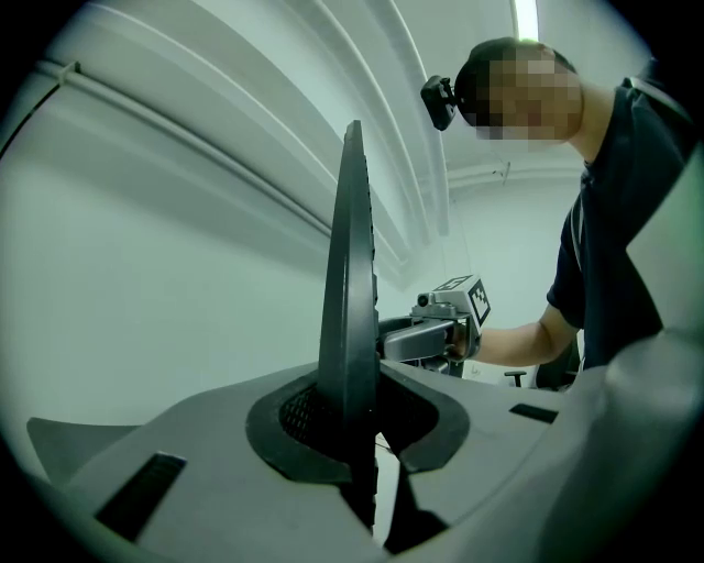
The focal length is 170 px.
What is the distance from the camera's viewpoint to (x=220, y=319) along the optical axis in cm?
45.2

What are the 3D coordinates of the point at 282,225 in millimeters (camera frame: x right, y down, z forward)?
(-331, -260, 735)

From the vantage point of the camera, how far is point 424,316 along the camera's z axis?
21.4 centimetres

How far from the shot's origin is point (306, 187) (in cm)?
73.0

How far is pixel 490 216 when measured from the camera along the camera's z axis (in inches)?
71.19

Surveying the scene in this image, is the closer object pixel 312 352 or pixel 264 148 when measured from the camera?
pixel 264 148

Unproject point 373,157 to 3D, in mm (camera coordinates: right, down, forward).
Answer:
(162, -917, 1069)

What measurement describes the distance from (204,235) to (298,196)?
49.3cm

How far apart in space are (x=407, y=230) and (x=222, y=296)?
5.842ft

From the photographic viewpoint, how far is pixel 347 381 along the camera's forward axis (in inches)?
2.49

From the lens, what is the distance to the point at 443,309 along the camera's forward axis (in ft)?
0.618

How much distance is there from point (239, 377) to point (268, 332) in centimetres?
19.8

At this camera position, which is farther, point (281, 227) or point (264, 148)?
point (281, 227)

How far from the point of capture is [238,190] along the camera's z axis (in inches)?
21.58

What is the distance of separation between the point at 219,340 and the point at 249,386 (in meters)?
0.546

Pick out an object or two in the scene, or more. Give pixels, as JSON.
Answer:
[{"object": "board", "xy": [350, 287]}]

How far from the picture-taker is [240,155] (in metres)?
0.513

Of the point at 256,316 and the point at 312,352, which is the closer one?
the point at 256,316
